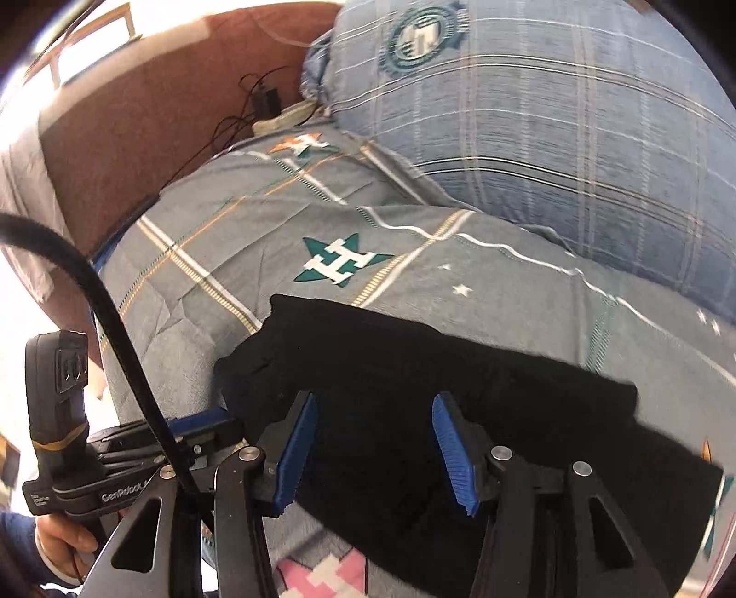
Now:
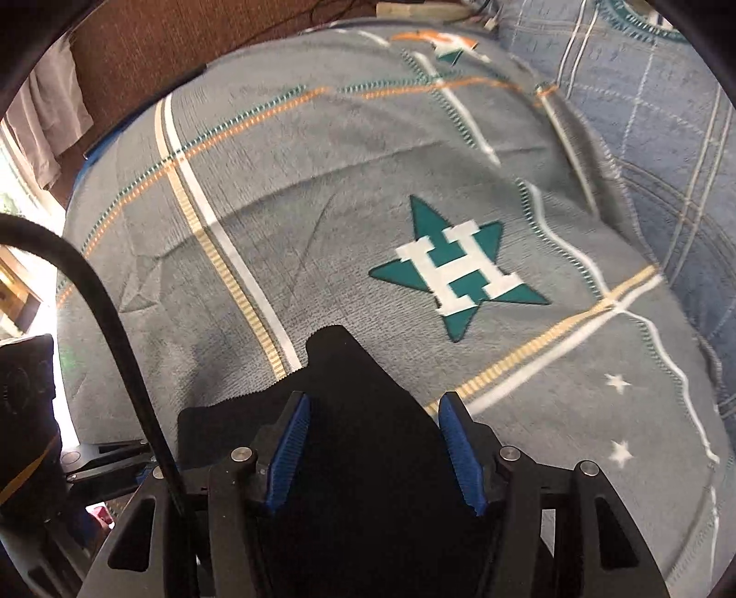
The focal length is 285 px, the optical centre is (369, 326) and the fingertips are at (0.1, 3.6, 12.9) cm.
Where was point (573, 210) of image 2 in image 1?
[400, 208]
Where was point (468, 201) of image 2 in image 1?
[335, 229]
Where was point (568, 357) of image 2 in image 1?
[409, 268]
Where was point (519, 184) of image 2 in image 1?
[359, 210]
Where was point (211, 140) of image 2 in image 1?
[192, 236]
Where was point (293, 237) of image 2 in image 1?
[251, 273]
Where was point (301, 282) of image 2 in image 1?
[261, 293]
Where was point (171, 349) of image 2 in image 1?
[197, 338]
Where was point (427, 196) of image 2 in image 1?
[312, 235]
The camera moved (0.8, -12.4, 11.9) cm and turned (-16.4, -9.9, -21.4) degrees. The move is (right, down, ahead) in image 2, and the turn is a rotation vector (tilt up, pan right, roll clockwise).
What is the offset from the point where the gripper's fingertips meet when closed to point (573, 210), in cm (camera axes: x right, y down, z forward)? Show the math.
In image 1: (400, 208)
Lens distortion: too large to triangulate
Depth by eye ≈ 17.5 cm
Right of the camera ≈ 16.8 cm
Down from the camera ≈ -9.5 cm
From the fingertips = (right, down, depth) − fingertips = (16.8, -9.5, 17.5) − (0.1, 3.6, 12.9) = (16.7, -13.1, 4.6) cm
Between the fingers? no
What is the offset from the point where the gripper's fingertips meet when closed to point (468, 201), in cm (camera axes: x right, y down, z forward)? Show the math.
In image 1: (335, 229)
Lens distortion: noticeable, but triangulation still works here
Without the rotation = (335, 229) rotated by (16.4, 9.9, 21.4) degrees = (443, 129)
Disparity in y = 129 − 201 = -72 px
Pixels from centre = 129 − 326 = -197 px
Depth = (focal length × move down − pixels from centre × move ahead) / disparity = (285 × (-12.4) − (-197) × 11.9) / (-72) = (-3534 − (-2344.3)) / (-72) = -1189.7 / (-72) = 16.5 cm
Right of the camera ≈ 6.5 cm
Down from the camera ≈ -8.2 cm
From the fingertips = (right, down, depth) − fingertips = (6.5, -8.2, 16.5) − (0.1, 3.6, 12.9) = (6.4, -11.8, 3.6) cm
Between the fingers? no
